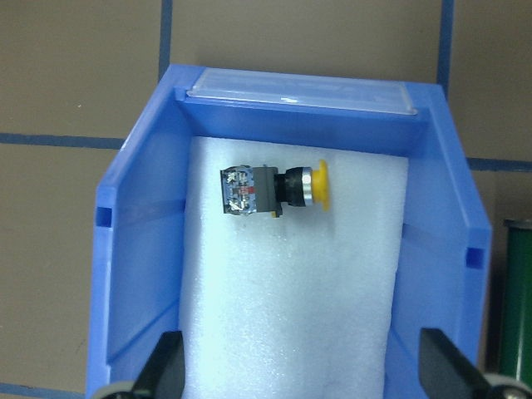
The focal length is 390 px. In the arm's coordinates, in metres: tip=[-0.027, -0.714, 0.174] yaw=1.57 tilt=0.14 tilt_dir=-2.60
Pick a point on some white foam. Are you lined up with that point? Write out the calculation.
White foam: at (287, 294)
Where the gripper would land: (299, 274)
Error right in the image ≈ -0.010 m
Error up in the image ≈ -0.016 m
Image right, in the arm's axes = (cos(yaw), sin(yaw)) = (cos(1.57), sin(1.57)) = (0.001, 1.000)
Image up, in the arm's axes = (-sin(yaw), cos(yaw)) = (-1.000, 0.001)
Move = error right * image right + error up * image up = -0.010 * (0.001, 1.000) + (-0.016) * (-1.000, 0.001) = (0.016, -0.010) m
New position = tip + move = (-0.027, -0.714) + (0.016, -0.010) = (-0.011, -0.724) m
Length of the move = sqrt(0.016^2 + (-0.010)^2) = 0.019 m
Lined up (within 0.02 m)? 0.019 < 0.02, so yes
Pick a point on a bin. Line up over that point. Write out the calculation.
Bin: at (391, 118)
Where the gripper would land: (299, 274)
Error right in the image ≈ 0.065 m
Error up in the image ≈ 0.113 m
Image right, in the arm's axes = (cos(yaw), sin(yaw)) = (cos(1.57), sin(1.57)) = (0.001, 1.000)
Image up, in the arm's axes = (-sin(yaw), cos(yaw)) = (-1.000, 0.001)
Move = error right * image right + error up * image up = 0.065 * (0.001, 1.000) + 0.113 * (-1.000, 0.001) = (-0.113, 0.065) m
New position = tip + move = (-0.027, -0.714) + (-0.113, 0.065) = (-0.140, -0.649) m
Length of the move = sqrt((-0.113)^2 + 0.065^2) = 0.130 m
Lined up before the move (within 0.02 m)? 0.130 >= 0.02, so no
